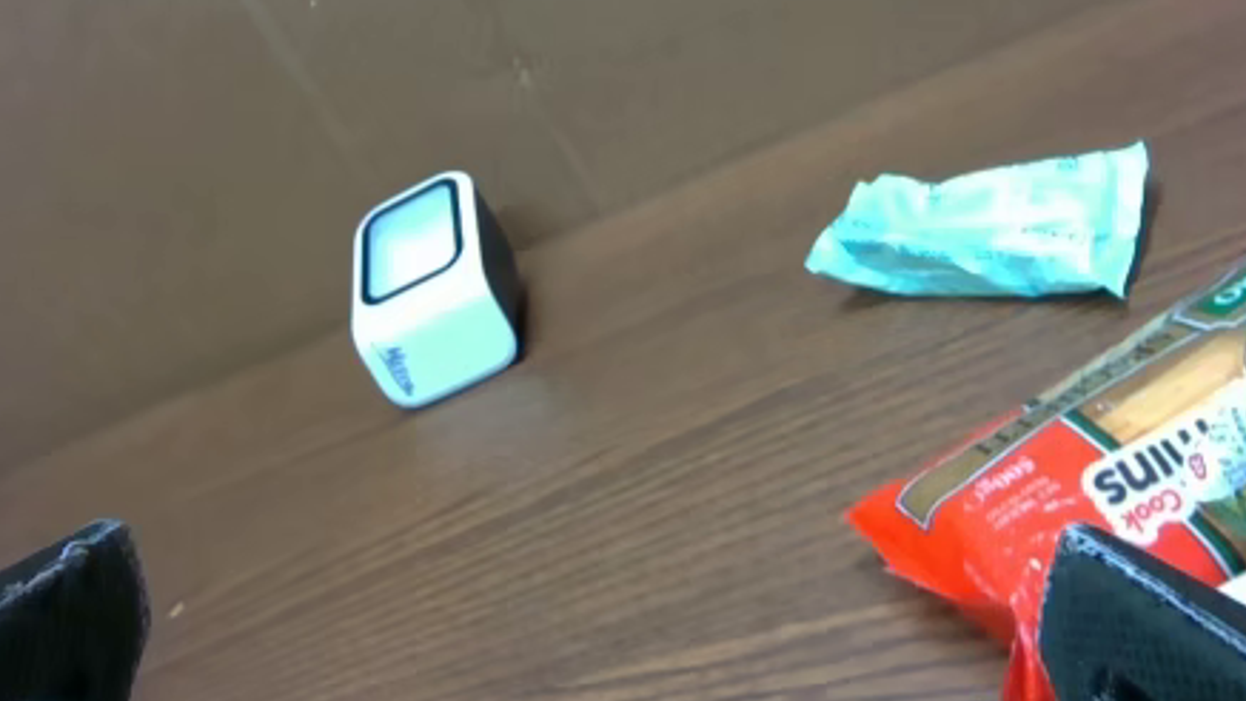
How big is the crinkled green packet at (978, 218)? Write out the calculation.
Physical size ≈ 12.3 cm
Endpoints: (840, 217), (1142, 220)
Apparent size = √((1142 - 840)² + (220 - 217)²) = 302 px
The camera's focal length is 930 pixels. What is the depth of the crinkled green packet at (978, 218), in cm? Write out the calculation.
Distance = focal length × physical size / apparent size = 930 × 12.3 / 302 = 37.9 cm
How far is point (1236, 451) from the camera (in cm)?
22.1
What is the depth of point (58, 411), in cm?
83.3
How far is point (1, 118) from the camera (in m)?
0.694
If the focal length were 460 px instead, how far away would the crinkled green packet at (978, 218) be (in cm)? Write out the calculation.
Distance = focal length × physical size / apparent size = 460 × 12.3 / 302 = 18.7 cm
